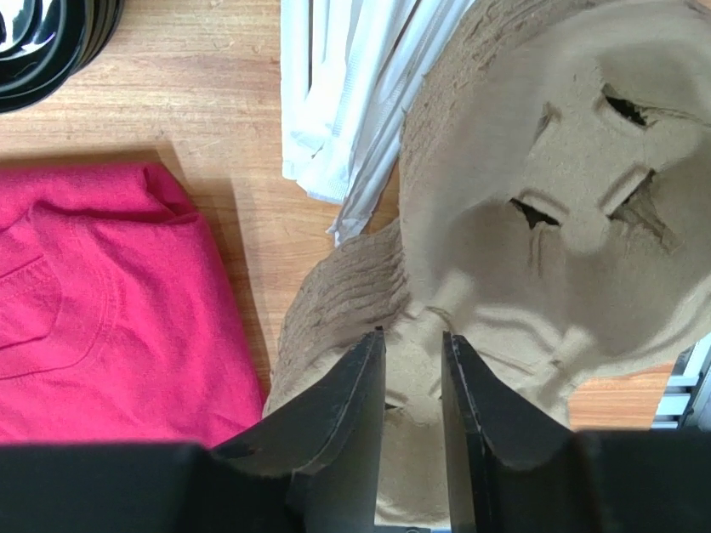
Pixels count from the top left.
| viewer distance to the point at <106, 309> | 279 mm |
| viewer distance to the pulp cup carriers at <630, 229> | 169 mm |
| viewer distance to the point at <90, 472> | 35 mm |
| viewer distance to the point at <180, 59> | 226 mm |
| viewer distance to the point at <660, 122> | 149 mm |
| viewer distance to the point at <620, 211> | 172 mm |
